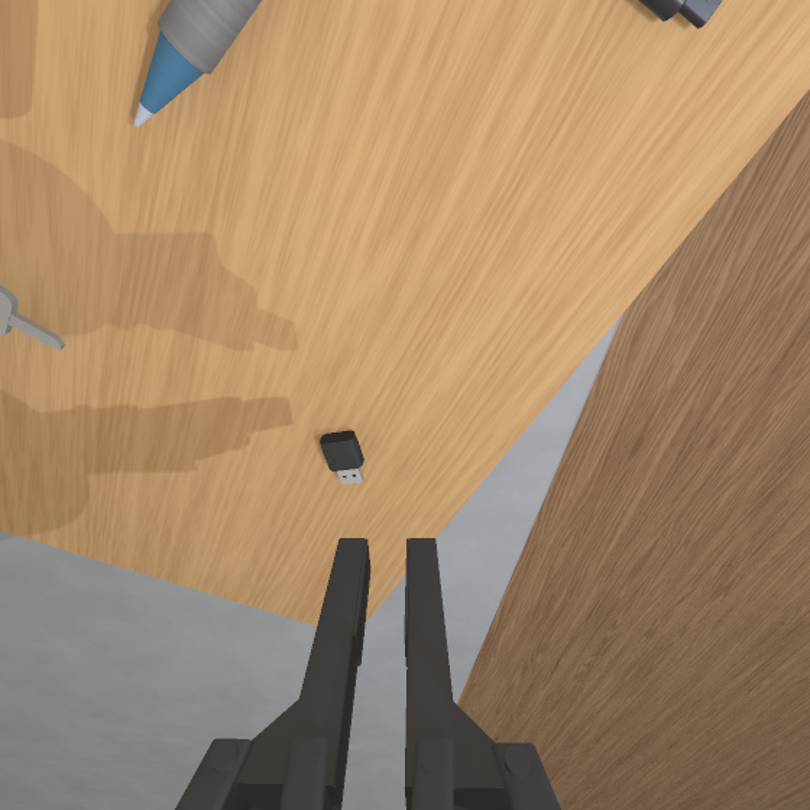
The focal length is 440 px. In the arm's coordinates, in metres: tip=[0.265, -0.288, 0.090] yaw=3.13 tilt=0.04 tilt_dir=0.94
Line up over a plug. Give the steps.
Plug: pixel (343, 456)
Going straight down, the gripper lands at: (403, 381)
Error right in the picture ≈ -0.032 m
Error up in the picture ≈ -0.038 m
Picture right, in the arm's axes = (cos(yaw), sin(yaw)) = (cos(3.13), sin(3.13)) = (-1.000, 0.012)
Picture up, in the arm's axes = (-sin(yaw), cos(yaw)) = (-0.012, -1.000)
Move = error right · picture right + error up · picture up = -0.032 · (-1.000, 0.012) + (-0.038) · (-0.012, -1.000) = (0.032, 0.038) m
Goal = tip + move = (0.265, -0.288) + (0.032, 0.038) = (0.297, -0.250) m
Distance to move = √(0.032² + 0.038²) = 0.050 m
Lined up before moving (within 0.02 m)? 0.050 ≥ 0.02, so no
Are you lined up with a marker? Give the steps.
Marker: pixel (190, 47)
Going straight down, the gripper lands at: (403, 381)
Error right in the picture ≈ -0.058 m
Error up in the picture ≈ 0.125 m
Picture right, in the arm's axes = (cos(yaw), sin(yaw)) = (cos(3.13), sin(3.13)) = (-1.000, 0.012)
Picture up, in the arm's axes = (-sin(yaw), cos(yaw)) = (-0.012, -1.000)
Move = error right · picture right + error up · picture up = -0.058 · (-1.000, 0.012) + 0.125 · (-0.012, -1.000) = (0.057, -0.126) m
Goal = tip + move = (0.265, -0.288) + (0.057, -0.126) = (0.322, -0.414) m
Distance to move = √(0.057² + (-0.126)²) = 0.138 m
Lined up (within 0.02 m)? 0.138 ≥ 0.02, so no
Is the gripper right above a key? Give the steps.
Key: pixel (22, 321)
Going straight down, the gripper lands at: (403, 381)
Error right in the picture ≈ -0.169 m
Error up in the picture ≈ 0.034 m
Picture right, in the arm's axes = (cos(yaw), sin(yaw)) = (cos(3.13), sin(3.13)) = (-1.000, 0.012)
Picture up, in the arm's axes = (-sin(yaw), cos(yaw)) = (-0.012, -1.000)
Move = error right · picture right + error up · picture up = -0.169 · (-1.000, 0.012) + 0.034 · (-0.012, -1.000) = (0.169, -0.036) m
Goal = tip + move = (0.265, -0.288) + (0.169, -0.036) = (0.434, -0.324) m
Distance to move = √(0.169² + (-0.036)²) = 0.173 m
Lined up (within 0.02 m)? 0.173 ≥ 0.02, so no
